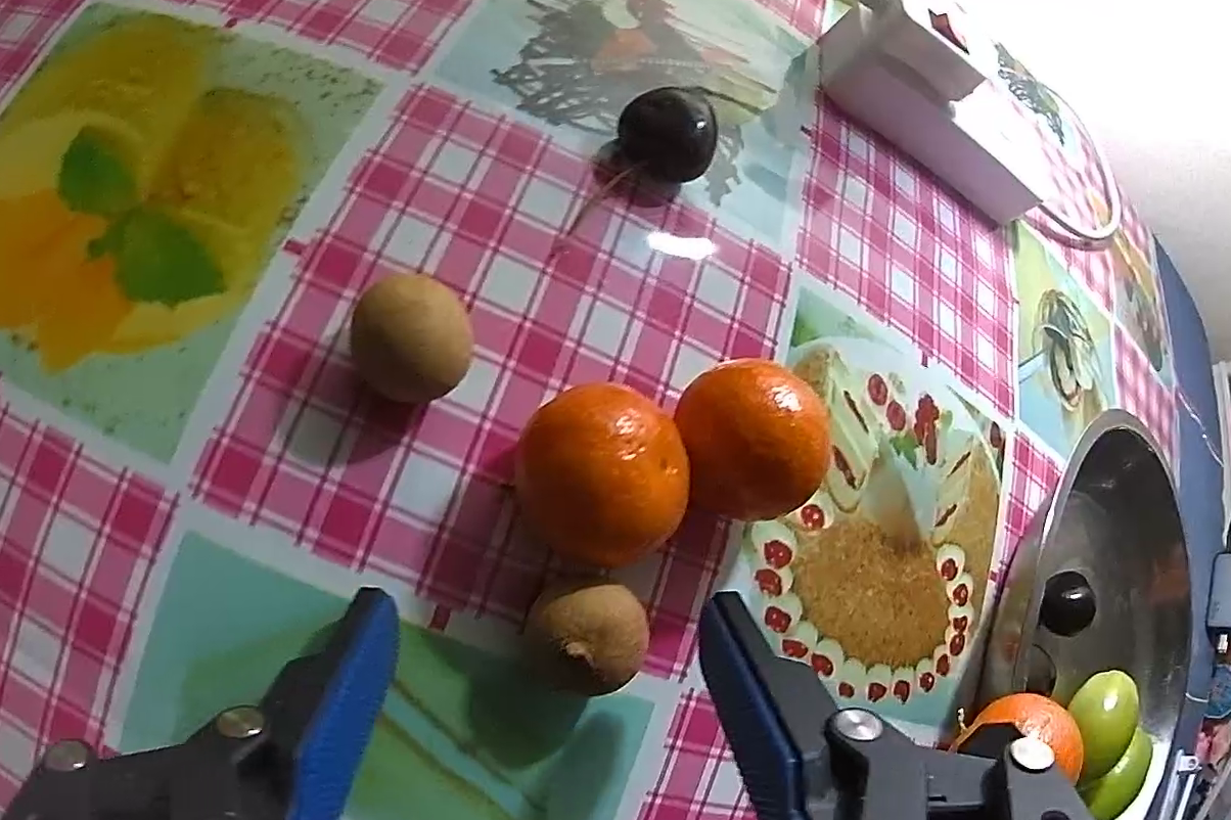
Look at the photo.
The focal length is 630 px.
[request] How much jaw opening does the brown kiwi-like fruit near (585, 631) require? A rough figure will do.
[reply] 23 millimeters.
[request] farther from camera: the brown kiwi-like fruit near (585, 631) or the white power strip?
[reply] The white power strip.
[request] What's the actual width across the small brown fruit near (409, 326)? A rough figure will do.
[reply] 24 millimeters.
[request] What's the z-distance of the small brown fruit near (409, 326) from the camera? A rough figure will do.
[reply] 114 millimeters.
